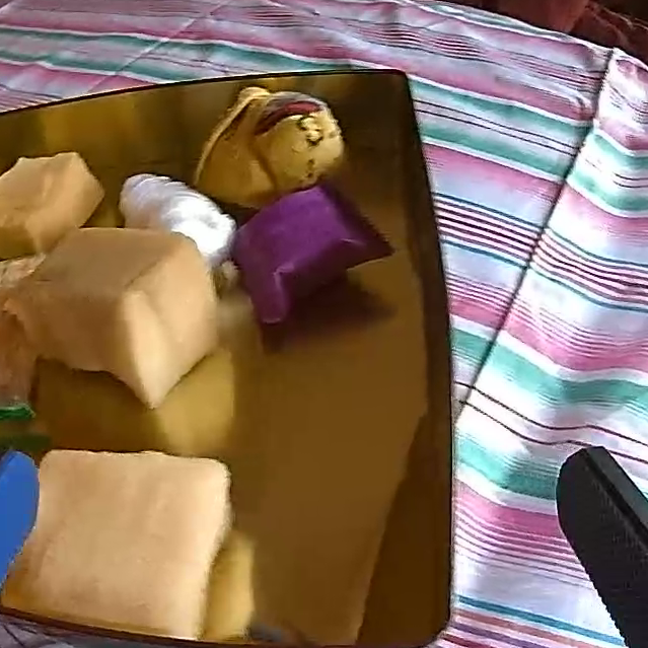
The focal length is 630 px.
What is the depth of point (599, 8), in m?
0.510
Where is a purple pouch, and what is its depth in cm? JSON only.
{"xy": [304, 247], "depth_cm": 26.2}
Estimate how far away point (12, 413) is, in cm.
23.4
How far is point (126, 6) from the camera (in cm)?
58.8
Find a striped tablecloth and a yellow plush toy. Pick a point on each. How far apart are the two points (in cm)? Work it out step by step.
Striped tablecloth: pixel (554, 267), depth ≈ 27.7 cm
Yellow plush toy: pixel (285, 145), depth ≈ 28.9 cm
Offset across the image ≈ 13.8 cm
Depth offset = 28.9 − 27.7 = 1.2 cm
Total distance = √(offset across the image² + depth offset²) = √(13.8² + 1.2²) = 13.9 cm
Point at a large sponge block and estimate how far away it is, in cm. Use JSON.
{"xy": [126, 307], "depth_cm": 22.1}
